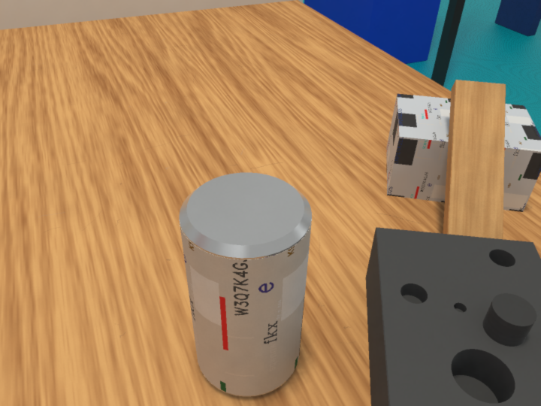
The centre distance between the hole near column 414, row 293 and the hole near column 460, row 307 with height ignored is 1.1 inches.
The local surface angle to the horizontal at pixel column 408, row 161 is 90 deg.
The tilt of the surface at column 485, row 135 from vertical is 55 deg.
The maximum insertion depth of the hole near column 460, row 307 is 0.2 inches.
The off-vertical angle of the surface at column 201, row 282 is 0 deg.
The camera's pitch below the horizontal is 38 deg.
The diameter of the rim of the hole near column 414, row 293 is 0.6 inches.
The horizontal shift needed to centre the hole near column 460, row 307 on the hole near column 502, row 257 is 2.3 inches.
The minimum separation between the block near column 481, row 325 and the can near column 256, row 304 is 1.8 inches.
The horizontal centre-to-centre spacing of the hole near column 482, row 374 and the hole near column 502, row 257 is 3.8 inches.
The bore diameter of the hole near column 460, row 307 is 0.3 inches.
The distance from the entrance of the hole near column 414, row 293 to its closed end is 0.4 inches.
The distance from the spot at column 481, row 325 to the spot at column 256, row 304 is 5.2 inches.
